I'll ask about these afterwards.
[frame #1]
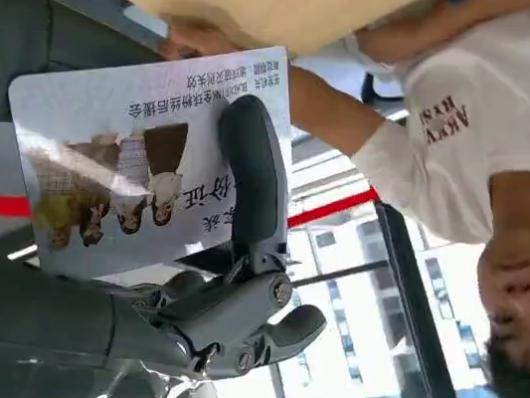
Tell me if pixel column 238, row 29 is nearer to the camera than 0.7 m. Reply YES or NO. YES
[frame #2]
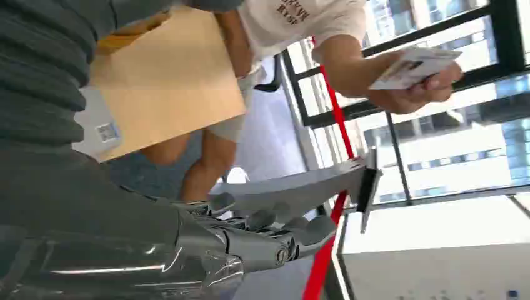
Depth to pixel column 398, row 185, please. 3.66 m
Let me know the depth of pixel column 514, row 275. 2.44 m
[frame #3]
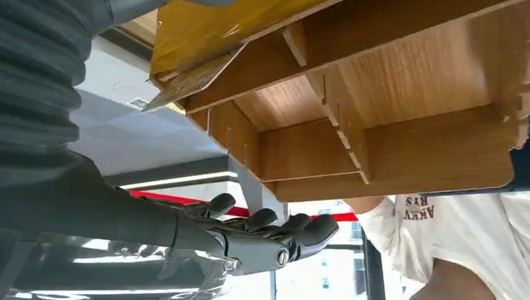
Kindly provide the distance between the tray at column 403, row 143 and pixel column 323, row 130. 0.07 m
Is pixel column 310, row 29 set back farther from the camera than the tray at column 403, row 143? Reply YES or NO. NO
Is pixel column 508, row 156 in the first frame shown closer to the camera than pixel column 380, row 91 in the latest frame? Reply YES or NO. NO
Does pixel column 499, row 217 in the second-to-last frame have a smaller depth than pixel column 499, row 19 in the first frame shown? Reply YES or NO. NO
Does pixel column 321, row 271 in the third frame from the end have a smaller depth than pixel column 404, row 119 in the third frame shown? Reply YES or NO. NO
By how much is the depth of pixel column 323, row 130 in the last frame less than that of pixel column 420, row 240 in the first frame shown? 3.03 m
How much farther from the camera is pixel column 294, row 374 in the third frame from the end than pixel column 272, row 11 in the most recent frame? 3.82 m
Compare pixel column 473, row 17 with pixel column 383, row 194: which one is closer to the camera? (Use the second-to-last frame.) pixel column 473, row 17
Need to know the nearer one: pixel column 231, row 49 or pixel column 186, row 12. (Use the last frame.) pixel column 231, row 49
